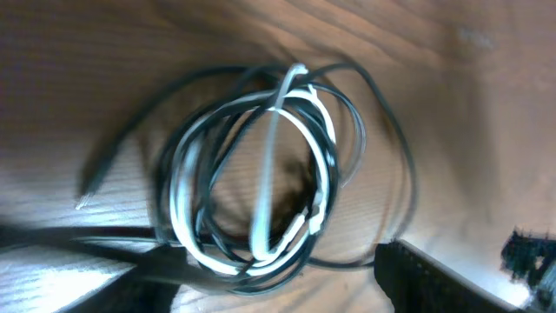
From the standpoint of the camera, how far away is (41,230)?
12.4 cm

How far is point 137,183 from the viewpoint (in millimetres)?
144

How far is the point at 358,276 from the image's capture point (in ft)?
0.854

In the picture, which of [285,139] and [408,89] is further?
[408,89]

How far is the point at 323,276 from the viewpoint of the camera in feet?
0.765

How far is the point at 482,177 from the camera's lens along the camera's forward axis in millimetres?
389

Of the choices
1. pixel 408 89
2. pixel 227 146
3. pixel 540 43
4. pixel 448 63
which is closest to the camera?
pixel 227 146

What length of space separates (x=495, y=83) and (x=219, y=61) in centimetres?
38.6

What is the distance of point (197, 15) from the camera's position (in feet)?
0.488

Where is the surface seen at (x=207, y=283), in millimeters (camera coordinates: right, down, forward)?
(-44, 76, 168)

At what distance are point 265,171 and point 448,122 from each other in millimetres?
241

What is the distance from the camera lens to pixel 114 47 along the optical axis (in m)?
0.130

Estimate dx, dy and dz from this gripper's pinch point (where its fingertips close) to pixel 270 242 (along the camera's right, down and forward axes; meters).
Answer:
(-0.006, 0.024, 0.096)

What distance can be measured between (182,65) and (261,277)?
0.137m

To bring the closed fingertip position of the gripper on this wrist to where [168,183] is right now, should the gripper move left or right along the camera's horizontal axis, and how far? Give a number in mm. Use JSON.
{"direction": "left", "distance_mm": 59}

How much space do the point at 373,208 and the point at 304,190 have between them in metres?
0.087

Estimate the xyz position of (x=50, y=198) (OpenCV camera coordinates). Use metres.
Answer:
(-0.103, 0.019, 0.125)

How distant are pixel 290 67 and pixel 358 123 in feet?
0.263

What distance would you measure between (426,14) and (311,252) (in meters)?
0.240

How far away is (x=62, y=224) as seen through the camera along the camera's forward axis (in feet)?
0.421

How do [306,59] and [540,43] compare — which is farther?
[540,43]

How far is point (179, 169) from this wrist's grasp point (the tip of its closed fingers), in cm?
8.2

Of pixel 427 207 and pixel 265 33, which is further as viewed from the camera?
pixel 427 207

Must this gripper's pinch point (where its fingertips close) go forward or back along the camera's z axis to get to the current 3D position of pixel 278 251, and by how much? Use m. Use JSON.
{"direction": "forward", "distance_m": 0.084}

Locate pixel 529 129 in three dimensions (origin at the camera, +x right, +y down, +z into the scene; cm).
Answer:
(42.2, -4.6, 47.3)

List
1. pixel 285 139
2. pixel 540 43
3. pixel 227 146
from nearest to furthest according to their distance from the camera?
pixel 227 146, pixel 285 139, pixel 540 43

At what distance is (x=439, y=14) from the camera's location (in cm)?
27.5
